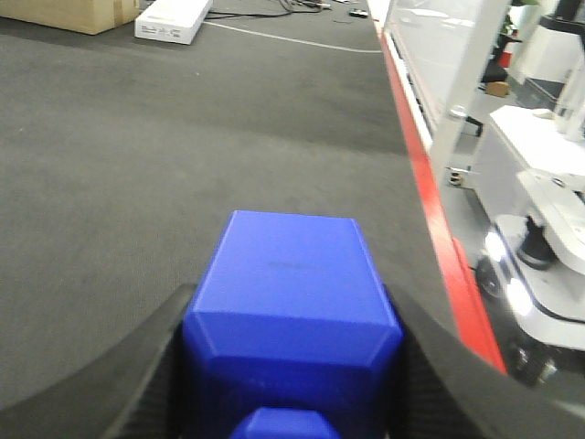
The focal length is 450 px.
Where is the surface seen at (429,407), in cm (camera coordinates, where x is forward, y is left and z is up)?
(8.0, -2.4, -3.5)

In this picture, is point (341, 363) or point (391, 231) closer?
point (341, 363)

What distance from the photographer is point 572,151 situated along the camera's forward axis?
1.79 metres

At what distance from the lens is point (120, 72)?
3.037 ft

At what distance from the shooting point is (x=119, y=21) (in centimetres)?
120.5

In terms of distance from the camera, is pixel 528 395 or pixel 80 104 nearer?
pixel 528 395

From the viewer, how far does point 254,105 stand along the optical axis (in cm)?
88.6

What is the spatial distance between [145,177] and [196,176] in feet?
0.22

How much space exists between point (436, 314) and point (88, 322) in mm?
335

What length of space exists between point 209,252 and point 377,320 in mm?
418

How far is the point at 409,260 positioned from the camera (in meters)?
0.54

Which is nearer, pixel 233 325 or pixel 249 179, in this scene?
pixel 233 325

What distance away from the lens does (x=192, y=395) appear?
0.09 metres

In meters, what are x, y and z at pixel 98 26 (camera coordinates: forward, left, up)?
(1.114, 0.473, 0.439)

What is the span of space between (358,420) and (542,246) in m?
1.34

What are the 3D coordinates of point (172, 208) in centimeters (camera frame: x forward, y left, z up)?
(55.8, 14.8, -0.4)

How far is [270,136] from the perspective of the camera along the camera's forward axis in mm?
776

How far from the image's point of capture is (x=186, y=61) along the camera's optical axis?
1050 millimetres

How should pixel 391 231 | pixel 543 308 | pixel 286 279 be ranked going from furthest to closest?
1. pixel 543 308
2. pixel 391 231
3. pixel 286 279

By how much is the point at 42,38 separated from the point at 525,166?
1.58 m

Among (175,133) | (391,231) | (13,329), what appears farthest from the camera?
(175,133)

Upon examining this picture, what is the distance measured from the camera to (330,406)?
0.302 feet

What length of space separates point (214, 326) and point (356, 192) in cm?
57.8
